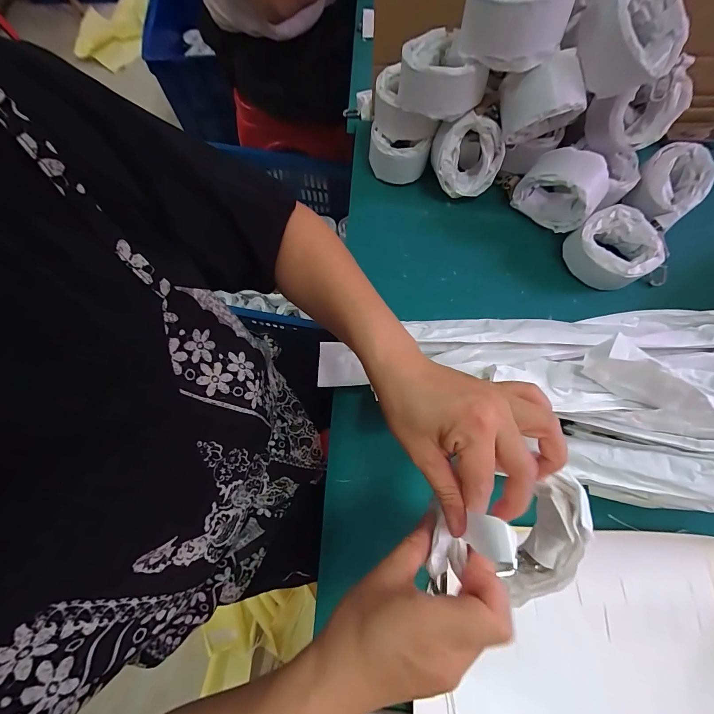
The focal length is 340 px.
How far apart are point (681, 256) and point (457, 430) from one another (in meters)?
0.510

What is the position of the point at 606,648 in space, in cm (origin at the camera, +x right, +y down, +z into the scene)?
(24.6, 28.7, 33.4)

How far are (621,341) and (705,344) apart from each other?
150mm

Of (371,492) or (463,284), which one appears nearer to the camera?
(371,492)

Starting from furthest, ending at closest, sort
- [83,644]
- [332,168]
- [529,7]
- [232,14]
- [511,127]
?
1. [332,168]
2. [232,14]
3. [511,127]
4. [529,7]
5. [83,644]

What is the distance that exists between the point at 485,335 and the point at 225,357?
0.275m

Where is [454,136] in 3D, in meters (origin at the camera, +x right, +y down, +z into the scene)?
(0.122, -0.278, 0.426)

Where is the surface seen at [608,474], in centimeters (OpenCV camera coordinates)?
(25.6, 11.9, 34.4)

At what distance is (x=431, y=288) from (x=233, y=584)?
0.448 meters

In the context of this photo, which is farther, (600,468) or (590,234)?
(590,234)

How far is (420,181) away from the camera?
50.0 cm

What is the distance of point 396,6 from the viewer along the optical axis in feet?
2.622

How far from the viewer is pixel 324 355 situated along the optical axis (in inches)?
16.84

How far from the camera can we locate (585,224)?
0.428 meters

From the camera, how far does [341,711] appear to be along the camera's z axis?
0.195 meters

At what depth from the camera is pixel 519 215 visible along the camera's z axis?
49.1 cm

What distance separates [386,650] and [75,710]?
0.186 meters

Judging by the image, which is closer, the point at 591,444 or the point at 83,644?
the point at 83,644

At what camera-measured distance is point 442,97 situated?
0.373 m

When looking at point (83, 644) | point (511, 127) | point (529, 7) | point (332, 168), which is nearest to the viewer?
point (83, 644)

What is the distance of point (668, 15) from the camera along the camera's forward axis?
342mm

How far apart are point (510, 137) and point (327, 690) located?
564 millimetres

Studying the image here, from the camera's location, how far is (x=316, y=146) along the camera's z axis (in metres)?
0.973
